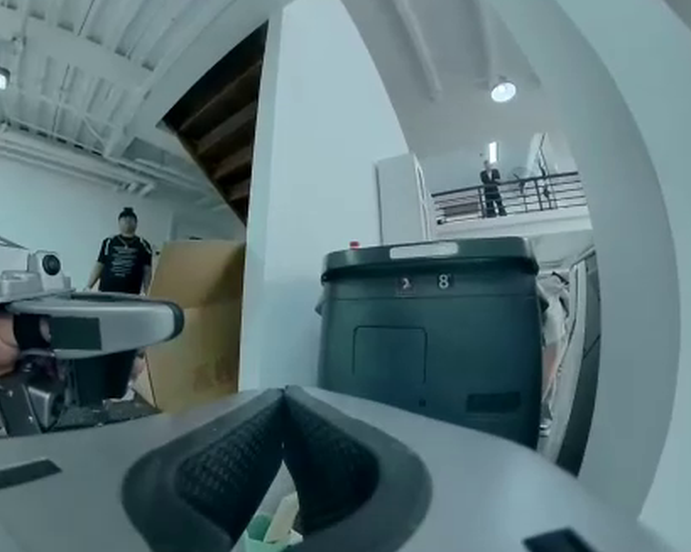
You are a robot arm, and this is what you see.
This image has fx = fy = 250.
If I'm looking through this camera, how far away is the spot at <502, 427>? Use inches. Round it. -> 18 in or so.
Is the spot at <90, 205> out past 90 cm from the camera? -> Yes
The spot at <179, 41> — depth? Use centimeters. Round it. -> Roughly 89 cm.
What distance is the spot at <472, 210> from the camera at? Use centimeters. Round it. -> The spot at <472, 210> sits about 441 cm away.
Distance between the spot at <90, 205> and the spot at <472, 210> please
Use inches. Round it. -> approx 225 in
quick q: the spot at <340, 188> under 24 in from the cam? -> No
